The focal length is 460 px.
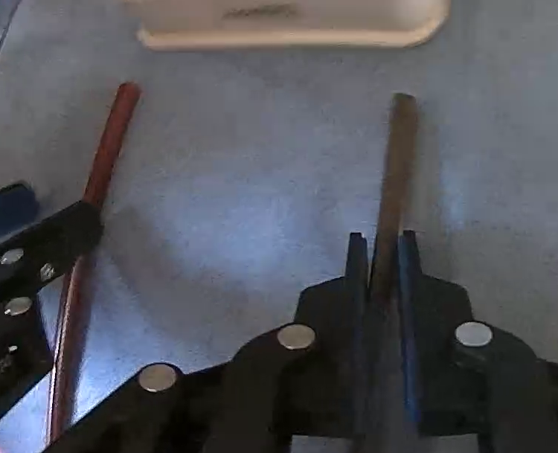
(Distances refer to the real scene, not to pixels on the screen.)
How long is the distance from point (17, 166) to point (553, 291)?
0.717ft

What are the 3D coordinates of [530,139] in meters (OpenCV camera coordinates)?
(0.075, -0.024, 0.120)

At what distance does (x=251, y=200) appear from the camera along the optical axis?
15.0cm

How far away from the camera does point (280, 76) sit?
0.519 feet

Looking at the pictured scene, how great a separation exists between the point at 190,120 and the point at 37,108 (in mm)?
91

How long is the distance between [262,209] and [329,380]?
76 mm

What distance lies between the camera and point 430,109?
0.444 feet

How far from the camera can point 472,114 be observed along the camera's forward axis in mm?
130

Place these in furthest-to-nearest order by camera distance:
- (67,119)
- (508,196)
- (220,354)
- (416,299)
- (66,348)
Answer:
(67,119)
(66,348)
(220,354)
(508,196)
(416,299)

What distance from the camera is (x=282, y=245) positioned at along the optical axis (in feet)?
0.466

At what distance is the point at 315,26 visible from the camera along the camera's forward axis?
0.491 ft

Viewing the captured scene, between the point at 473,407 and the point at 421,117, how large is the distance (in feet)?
0.312

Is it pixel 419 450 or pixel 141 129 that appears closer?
pixel 419 450

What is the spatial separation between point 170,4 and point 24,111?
99 millimetres

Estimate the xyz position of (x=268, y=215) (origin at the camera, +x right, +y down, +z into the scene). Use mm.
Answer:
(-3, -3, 146)

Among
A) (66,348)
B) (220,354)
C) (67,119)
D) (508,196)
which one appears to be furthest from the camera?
(67,119)

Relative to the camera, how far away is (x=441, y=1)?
0.141 m

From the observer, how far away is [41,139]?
7.47 inches

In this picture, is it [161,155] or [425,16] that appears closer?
[425,16]

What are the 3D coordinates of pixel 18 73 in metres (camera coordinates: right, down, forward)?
(-0.141, -0.069, 0.202)

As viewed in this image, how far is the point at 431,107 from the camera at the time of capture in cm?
13.5

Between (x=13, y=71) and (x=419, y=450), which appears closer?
(x=419, y=450)

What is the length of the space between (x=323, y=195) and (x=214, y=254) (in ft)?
0.133
